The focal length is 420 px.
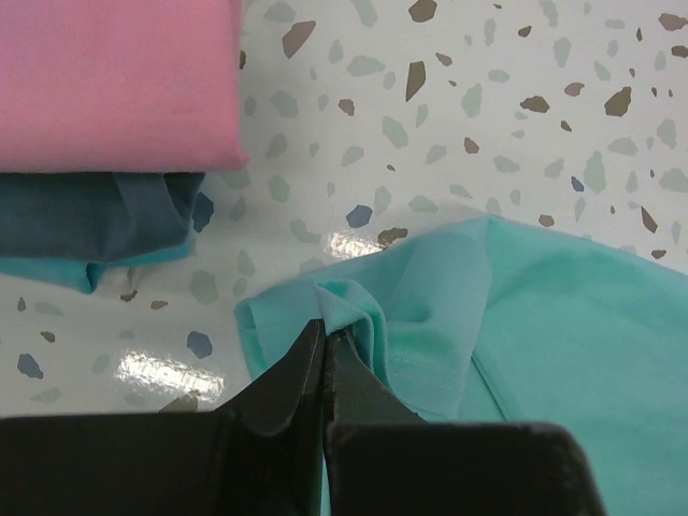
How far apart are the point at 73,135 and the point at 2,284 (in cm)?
14.2

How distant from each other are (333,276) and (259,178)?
7.0cm

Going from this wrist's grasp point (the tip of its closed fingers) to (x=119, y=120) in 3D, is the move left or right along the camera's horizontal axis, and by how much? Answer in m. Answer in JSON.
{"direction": "left", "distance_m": 0.064}

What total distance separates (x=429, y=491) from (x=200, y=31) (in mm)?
151

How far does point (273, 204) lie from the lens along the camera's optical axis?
23.8 cm

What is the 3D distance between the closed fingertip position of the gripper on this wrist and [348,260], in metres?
0.096

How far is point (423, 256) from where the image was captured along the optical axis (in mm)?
223

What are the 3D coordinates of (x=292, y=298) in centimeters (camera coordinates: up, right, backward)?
(-2.0, -3.2, -23.0)

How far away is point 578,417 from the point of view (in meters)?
0.254

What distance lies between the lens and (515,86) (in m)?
0.260

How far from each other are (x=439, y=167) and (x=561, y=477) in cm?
23.5

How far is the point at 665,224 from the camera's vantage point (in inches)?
10.54

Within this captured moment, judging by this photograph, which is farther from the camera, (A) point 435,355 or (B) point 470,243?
(B) point 470,243

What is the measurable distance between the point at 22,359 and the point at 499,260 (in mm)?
265

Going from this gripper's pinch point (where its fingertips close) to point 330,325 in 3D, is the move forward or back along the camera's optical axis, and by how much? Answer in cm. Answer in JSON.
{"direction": "back", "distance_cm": 1.9}

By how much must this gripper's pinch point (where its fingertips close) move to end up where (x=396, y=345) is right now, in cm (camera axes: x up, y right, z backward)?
(-1.5, 2.9, -4.6)

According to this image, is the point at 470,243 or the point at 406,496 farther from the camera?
the point at 470,243

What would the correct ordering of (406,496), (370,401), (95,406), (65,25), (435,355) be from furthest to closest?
1. (95,406)
2. (435,355)
3. (65,25)
4. (370,401)
5. (406,496)

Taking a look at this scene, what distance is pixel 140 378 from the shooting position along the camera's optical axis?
22.3 centimetres

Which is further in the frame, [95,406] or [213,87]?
[95,406]

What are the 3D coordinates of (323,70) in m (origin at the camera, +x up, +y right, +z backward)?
(0.112, -0.016, -0.246)

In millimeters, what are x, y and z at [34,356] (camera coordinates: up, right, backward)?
(-50, -166, -218)

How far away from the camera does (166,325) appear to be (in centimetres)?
22.7

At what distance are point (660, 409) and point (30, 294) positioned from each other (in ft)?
1.224

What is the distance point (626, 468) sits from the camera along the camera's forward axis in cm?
25.5

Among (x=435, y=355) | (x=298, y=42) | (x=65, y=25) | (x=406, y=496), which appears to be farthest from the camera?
(x=298, y=42)

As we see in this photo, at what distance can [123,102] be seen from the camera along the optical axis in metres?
0.130
